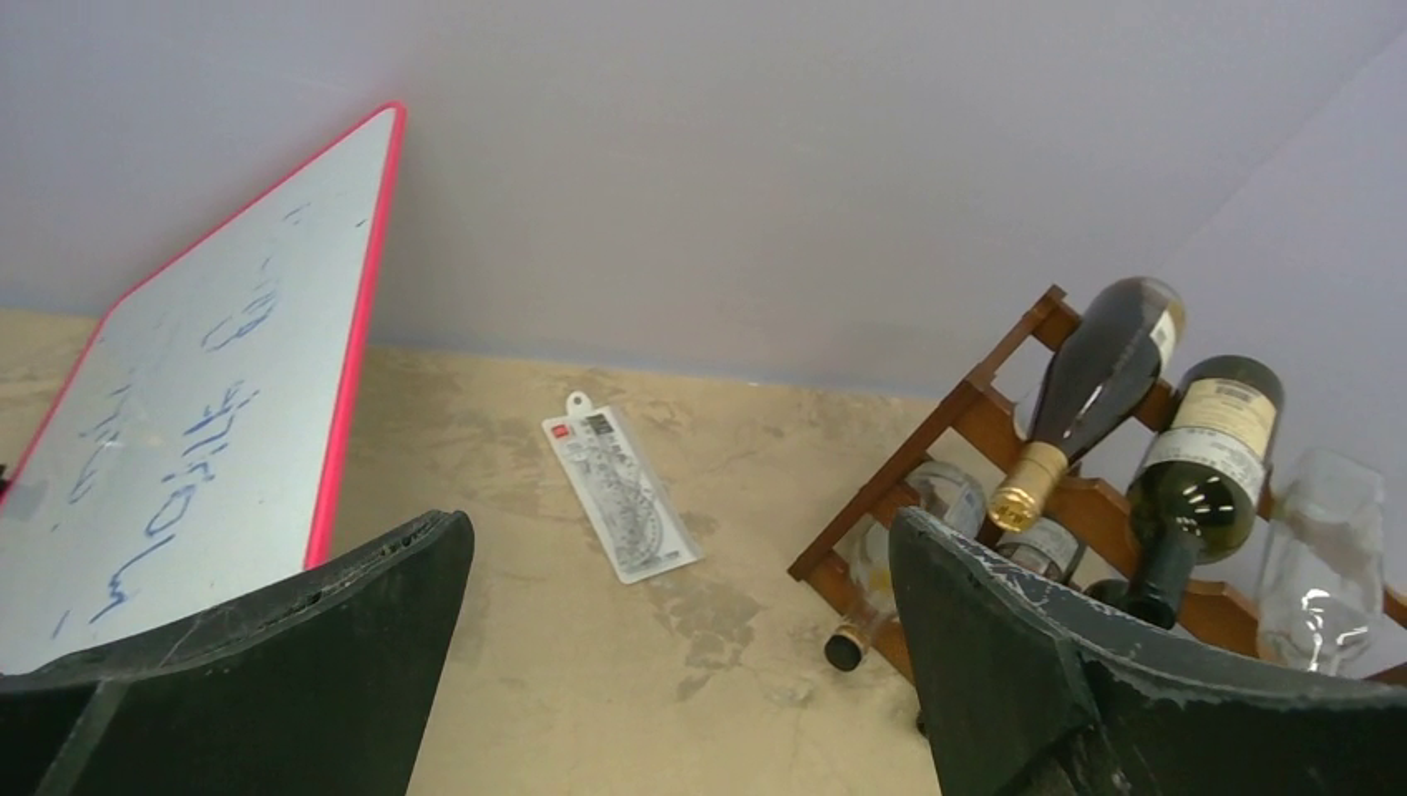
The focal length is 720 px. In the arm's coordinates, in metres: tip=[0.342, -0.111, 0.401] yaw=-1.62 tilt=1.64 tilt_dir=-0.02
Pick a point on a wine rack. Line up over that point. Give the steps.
Wine rack: pixel (1087, 506)
Spot straight below the gripper: below the image
Error right in the image ≈ 0.325 m
Error up in the image ≈ 0.199 m
Image right, in the arm's axes = (cos(yaw), sin(yaw)) = (cos(-1.62), sin(-1.62)) = (-0.049, -0.999)
Image up, in the arm's axes = (-sin(yaw), cos(yaw)) = (0.999, -0.049)
Move = error right · image right + error up · image up = 0.325 · (-0.049, -0.999) + 0.199 · (0.999, -0.049) = (0.183, -0.334) m
Goal = tip + move = (0.342, -0.111) + (0.183, -0.334) = (0.525, -0.445) m
Distance to move = √(0.183² + (-0.334)²) = 0.381 m
Already lined up (within 0.02 m)? 0.381 ≥ 0.02, so no
